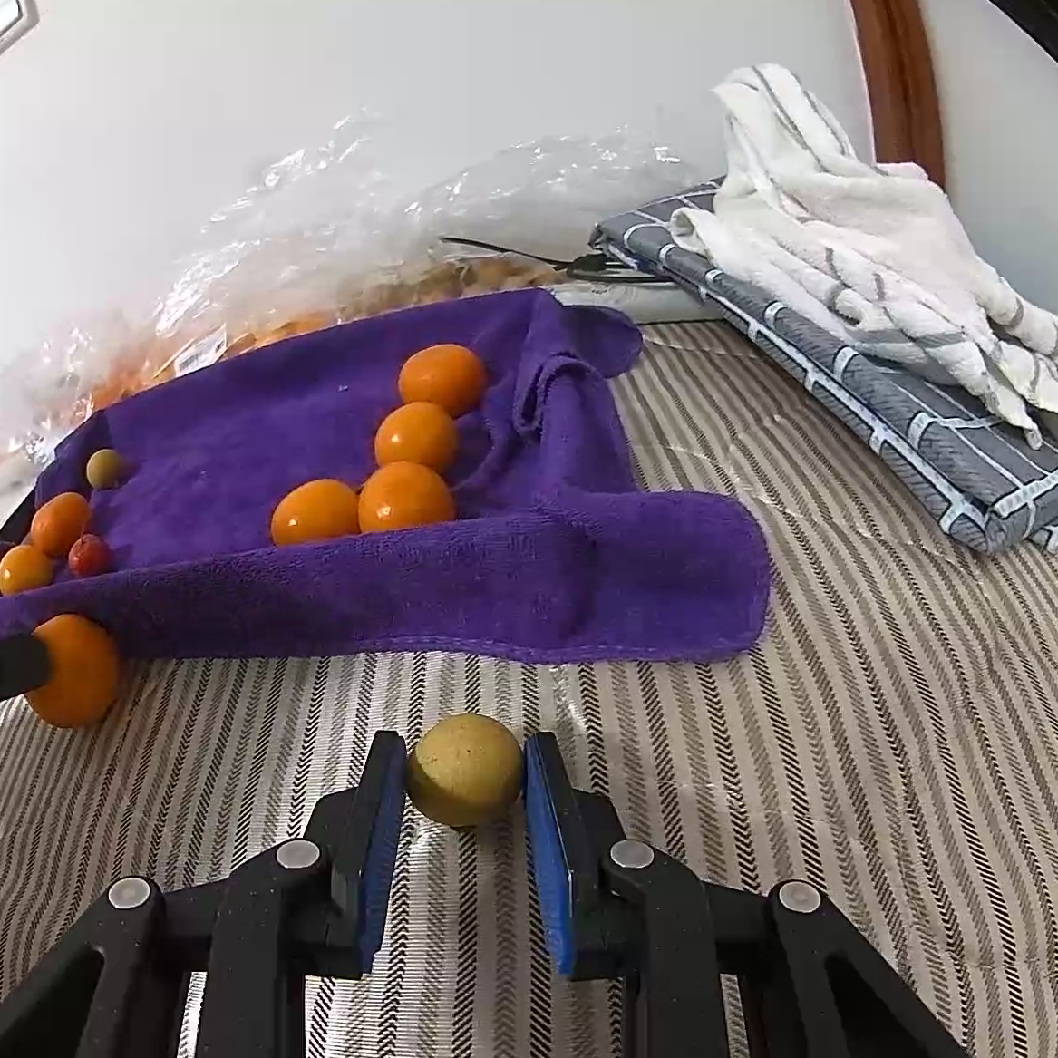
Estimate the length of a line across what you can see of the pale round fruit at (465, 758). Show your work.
Actual size ~ 2.5 cm
Edges: (465, 713), (465, 827)
Size in pixels = 827 - 713 = 114 px
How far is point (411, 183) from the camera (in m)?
0.305
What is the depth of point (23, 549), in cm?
22.7
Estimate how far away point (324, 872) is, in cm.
7.6
